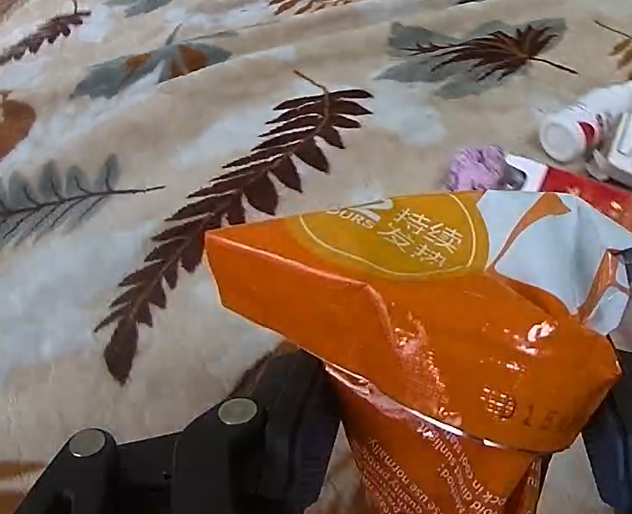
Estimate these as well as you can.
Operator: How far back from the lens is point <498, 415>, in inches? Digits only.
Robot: 2.8
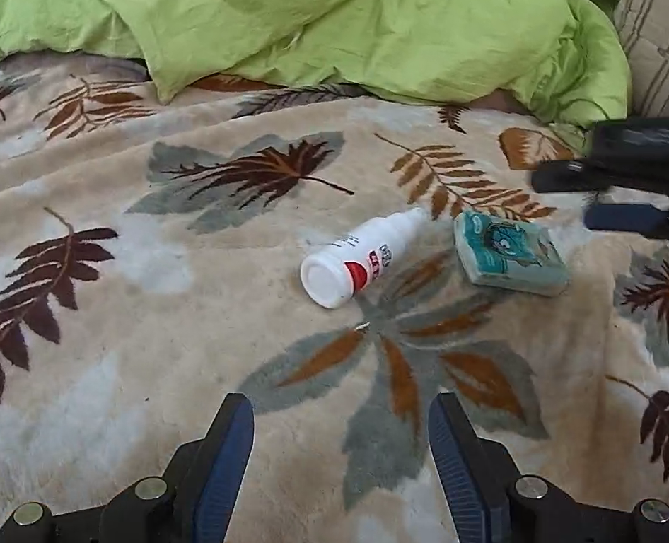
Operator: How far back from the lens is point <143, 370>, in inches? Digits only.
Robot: 6.9
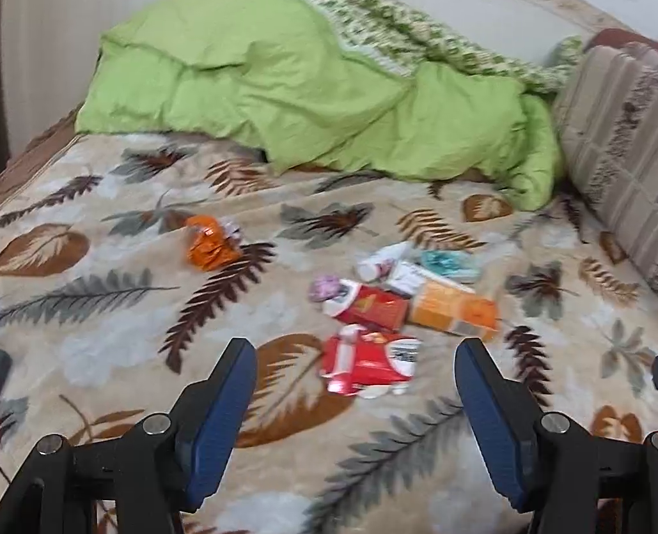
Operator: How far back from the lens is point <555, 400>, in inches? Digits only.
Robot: 14.7
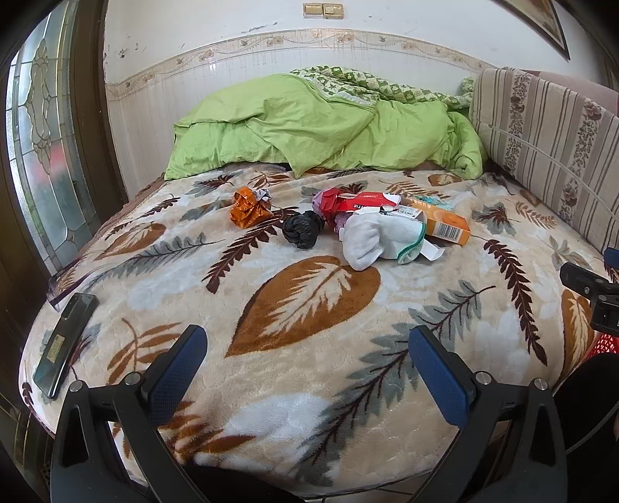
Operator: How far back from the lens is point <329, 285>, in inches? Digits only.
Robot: 9.8
